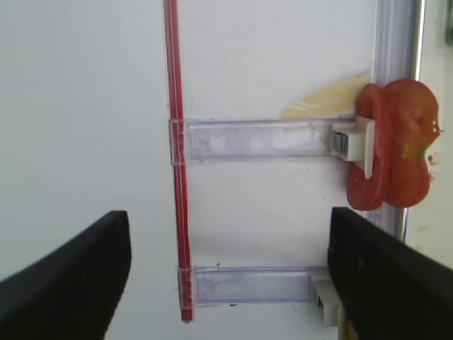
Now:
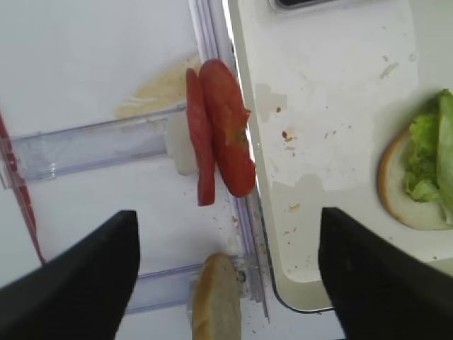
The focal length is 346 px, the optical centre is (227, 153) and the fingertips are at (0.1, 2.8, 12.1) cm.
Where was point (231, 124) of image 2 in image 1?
[416, 139]
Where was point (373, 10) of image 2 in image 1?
out of view
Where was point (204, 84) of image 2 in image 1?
[389, 100]
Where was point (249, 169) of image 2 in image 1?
[425, 183]
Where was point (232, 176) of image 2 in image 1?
[399, 186]
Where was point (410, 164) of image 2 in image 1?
out of view
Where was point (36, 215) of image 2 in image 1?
[187, 195]
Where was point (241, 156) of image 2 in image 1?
[419, 170]
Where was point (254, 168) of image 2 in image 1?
[429, 182]
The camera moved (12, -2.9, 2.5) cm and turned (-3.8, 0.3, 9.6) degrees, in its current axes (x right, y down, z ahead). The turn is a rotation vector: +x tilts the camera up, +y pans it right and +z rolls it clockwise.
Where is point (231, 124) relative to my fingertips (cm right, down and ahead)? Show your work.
Match in image 1: (416, 139)
Lens distortion: small
With the camera's turn undone = (416, 139) rotated by (3.8, -0.3, -9.6) degrees = (408, 85)
Disparity in x = 408 − 231 = 177 px
Pixels from centre = 408 − 227 = 181 px
Depth = (focal length × move right − pixels from centre × move ahead) / disparity = (346 × 12 − 181 × 2.5) / 177 = (4152 − 452.5) / 177 = 3699.5 / 177 = 20.9 cm
Right of the camera = (x − centre x) × depth / focal length = (231 − 227) × 20.9 / 346 = 0.2 cm
Down from the camera = (y − centre y) × depth / focal length = (124 − 153) × 20.9 / 346 = -1.8 cm
From the fingertips = (right, down, depth) − fingertips = (0.2, -1.8, 20.9) − (0.1, 2.8, 12.1) = (0.1, -4.6, 8.8) cm
Would closing now pinch that exact spot? no
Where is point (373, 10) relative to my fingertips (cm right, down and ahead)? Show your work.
Match in image 1: out of view, so can't triangulate
Estimated depth ≈ 24.1 cm
Right of the camera ≈ 10.0 cm
Down from the camera ≈ -9.8 cm
From the fingertips = (right, down, depth) − fingertips = (10.0, -9.8, 24.1) − (0.1, 2.8, 12.1) = (9.9, -12.6, 12.0) cm
Would closing now pinch that exact spot? no
